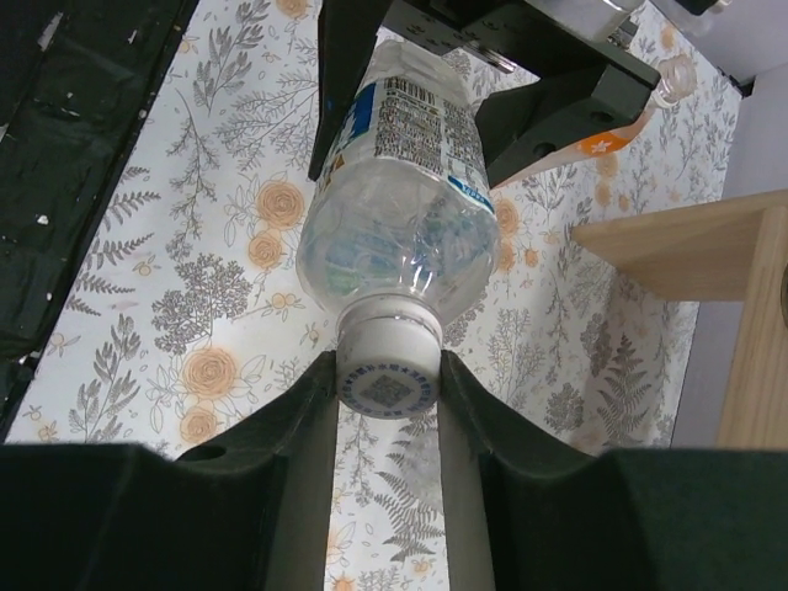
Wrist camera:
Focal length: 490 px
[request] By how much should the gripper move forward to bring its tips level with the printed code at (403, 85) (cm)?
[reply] Still 10.6cm.
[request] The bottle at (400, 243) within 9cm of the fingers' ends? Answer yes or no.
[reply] Yes
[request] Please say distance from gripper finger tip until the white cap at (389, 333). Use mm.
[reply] About 22mm.
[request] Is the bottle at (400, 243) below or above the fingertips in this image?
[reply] The bottle at (400, 243) appears above the fingertips in the image.
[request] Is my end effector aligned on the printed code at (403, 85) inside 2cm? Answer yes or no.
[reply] No
